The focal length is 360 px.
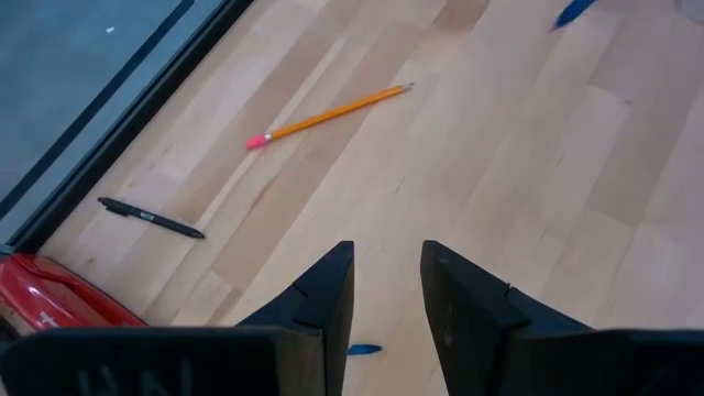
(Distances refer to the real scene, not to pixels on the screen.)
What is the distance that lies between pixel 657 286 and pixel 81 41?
2.471 metres

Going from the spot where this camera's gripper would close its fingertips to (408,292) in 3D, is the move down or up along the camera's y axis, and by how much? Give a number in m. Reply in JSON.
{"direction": "down", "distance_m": 0.066}

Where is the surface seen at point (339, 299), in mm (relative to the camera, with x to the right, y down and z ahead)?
(-3, 21, 76)

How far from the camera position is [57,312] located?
312mm

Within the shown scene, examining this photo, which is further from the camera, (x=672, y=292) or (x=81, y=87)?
(x=81, y=87)

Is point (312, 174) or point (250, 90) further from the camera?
point (250, 90)

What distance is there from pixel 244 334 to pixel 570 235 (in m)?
0.363

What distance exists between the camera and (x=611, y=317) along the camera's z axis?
302mm

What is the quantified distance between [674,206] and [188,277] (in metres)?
0.476

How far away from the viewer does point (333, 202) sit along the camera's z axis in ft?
1.228

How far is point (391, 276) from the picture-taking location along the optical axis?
1.116 feet

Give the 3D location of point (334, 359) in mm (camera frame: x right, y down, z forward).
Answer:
(-5, 35, 80)

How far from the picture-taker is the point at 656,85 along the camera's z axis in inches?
14.51

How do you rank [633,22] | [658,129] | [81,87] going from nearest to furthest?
[658,129]
[633,22]
[81,87]

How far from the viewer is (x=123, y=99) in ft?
1.465

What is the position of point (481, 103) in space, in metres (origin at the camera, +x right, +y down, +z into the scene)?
(0.138, -0.107, 0.390)

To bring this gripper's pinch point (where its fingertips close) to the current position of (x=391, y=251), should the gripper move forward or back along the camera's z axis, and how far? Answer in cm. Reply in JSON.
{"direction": "forward", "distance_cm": 23.9}

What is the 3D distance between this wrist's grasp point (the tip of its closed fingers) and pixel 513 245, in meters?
0.264

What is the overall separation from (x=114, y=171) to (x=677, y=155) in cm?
60.9

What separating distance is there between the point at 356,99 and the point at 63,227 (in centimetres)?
37.4

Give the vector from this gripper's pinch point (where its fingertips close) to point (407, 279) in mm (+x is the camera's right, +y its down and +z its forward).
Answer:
(39, 56, 228)

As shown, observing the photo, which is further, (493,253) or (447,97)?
(447,97)

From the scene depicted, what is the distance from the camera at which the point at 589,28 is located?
404mm

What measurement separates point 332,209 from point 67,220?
31.7 centimetres

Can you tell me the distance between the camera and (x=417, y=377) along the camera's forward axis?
1.008 feet

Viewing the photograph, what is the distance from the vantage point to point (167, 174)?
416mm

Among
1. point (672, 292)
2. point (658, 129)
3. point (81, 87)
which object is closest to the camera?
point (672, 292)
